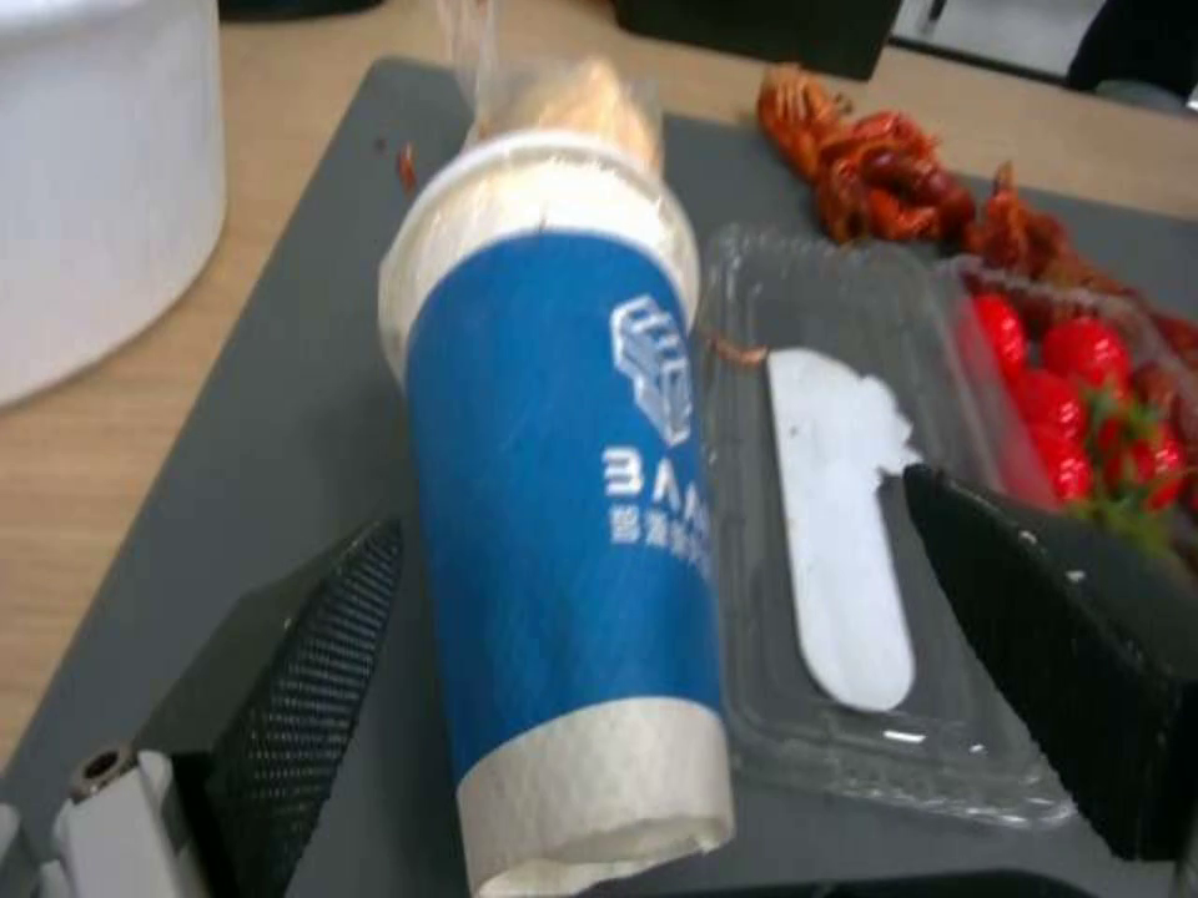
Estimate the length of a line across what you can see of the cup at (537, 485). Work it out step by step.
Real size ≈ 6.7 cm
Opposite edges: (419, 505), (703, 459)
Apparent size = √((703 − 419)² + (505 − 459)²) = 288 px
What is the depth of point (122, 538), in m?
0.177
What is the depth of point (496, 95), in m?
0.278
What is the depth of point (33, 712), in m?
0.148
